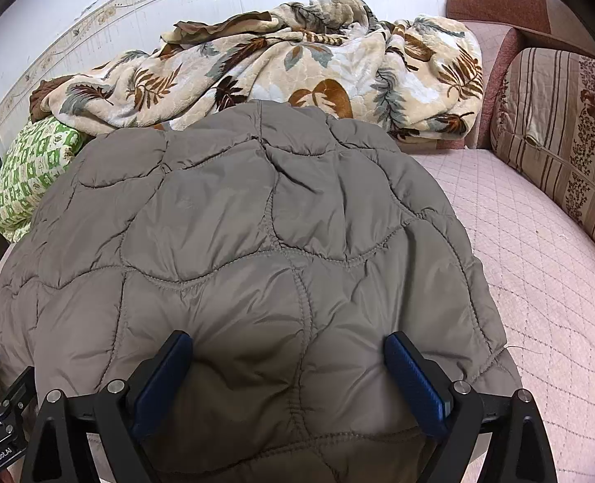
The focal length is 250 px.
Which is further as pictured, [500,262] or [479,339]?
[500,262]

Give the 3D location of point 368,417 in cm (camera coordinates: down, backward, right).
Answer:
(6.9, -7.9, 2.9)

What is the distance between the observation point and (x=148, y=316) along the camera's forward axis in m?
0.100

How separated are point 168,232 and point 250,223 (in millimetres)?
47

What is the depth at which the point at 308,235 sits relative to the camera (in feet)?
0.450

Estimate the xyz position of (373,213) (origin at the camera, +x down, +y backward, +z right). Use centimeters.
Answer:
(-1.8, -15.2, 4.7)

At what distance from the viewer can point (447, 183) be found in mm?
324

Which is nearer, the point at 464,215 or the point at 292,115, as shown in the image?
the point at 292,115

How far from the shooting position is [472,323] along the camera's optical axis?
95mm

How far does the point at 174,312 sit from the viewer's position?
0.103m

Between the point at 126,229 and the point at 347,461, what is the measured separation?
171mm

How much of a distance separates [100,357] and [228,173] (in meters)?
0.133

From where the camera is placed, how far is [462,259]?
0.402 ft

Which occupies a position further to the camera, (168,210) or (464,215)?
(464,215)

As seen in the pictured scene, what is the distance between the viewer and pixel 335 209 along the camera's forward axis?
149 millimetres

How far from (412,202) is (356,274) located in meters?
0.073

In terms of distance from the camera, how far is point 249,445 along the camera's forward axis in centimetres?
7.3

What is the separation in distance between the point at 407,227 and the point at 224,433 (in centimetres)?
14.5

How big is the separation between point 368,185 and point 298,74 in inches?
12.31

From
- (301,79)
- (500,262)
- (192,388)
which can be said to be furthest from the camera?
(301,79)

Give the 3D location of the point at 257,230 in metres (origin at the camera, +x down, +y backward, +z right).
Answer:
(-0.006, -0.133, -0.021)

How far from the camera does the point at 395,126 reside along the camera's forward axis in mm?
363

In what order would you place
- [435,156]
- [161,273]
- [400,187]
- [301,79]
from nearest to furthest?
[161,273], [400,187], [301,79], [435,156]
